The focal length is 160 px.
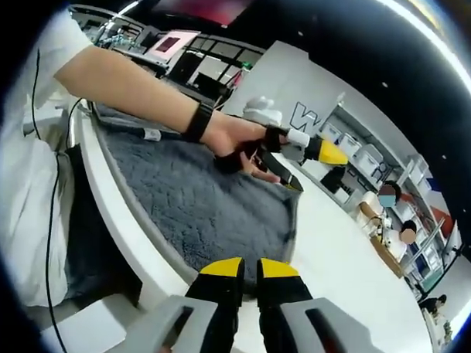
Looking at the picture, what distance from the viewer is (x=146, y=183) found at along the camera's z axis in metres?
0.147

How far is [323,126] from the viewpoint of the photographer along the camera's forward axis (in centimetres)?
205.3

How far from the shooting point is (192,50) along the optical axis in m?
3.886

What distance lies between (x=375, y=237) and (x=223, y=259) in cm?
121.2

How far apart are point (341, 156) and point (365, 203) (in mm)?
1479

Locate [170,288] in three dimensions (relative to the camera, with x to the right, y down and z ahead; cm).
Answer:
(-4.5, 7.4, 8.4)

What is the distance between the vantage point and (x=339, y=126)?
2.225 metres

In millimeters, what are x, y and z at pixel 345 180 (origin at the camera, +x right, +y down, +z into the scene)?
(1903, 61, 2383)

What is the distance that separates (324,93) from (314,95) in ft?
0.604

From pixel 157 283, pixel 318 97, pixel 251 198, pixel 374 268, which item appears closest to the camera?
pixel 157 283

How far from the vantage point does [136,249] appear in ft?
0.304

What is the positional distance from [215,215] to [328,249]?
0.250 m

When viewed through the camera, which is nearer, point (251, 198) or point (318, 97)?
point (251, 198)

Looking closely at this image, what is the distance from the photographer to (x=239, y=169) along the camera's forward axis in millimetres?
260

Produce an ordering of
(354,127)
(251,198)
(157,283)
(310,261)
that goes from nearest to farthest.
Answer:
(157,283) < (310,261) < (251,198) < (354,127)

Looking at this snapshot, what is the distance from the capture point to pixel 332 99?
2308 mm

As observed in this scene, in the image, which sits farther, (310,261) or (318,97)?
(318,97)

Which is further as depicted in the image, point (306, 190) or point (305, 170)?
point (305, 170)

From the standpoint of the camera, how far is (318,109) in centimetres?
244.9

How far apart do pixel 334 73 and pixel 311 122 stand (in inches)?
46.88

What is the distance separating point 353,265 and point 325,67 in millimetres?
3335

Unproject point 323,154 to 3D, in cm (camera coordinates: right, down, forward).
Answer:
(12.0, -3.2, 20.1)

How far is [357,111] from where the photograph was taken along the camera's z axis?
213.1cm
